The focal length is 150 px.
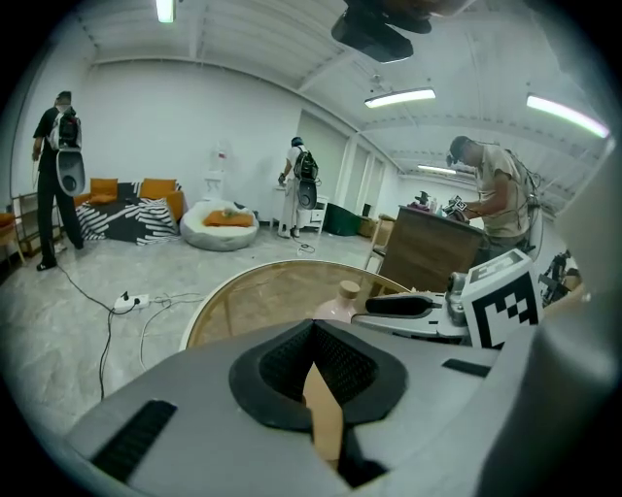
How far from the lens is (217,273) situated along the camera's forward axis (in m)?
0.992

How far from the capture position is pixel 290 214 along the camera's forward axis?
217.3 centimetres

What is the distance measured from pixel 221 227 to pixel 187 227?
14.49 inches

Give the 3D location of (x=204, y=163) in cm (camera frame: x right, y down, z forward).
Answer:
(-158.3, -124.6, 172.1)

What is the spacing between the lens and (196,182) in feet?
5.799

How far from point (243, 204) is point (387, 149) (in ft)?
13.976

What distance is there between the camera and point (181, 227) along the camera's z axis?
1273 mm

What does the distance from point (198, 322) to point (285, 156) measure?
2.852m

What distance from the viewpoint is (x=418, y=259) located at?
685 mm

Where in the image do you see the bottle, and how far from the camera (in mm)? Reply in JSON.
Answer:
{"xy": [340, 303], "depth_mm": 200}

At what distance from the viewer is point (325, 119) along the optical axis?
2.554 metres

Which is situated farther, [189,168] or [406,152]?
[406,152]

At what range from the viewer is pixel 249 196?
91.33 inches

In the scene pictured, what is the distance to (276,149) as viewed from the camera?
89.24 inches

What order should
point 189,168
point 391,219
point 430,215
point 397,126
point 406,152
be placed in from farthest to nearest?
point 406,152, point 397,126, point 189,168, point 391,219, point 430,215

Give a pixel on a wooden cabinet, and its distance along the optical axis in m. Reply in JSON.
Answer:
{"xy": [428, 257], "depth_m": 0.645}

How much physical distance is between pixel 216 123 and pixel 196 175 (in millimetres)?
839

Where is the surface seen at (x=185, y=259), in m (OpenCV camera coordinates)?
(-1.086, 0.110, 1.034)
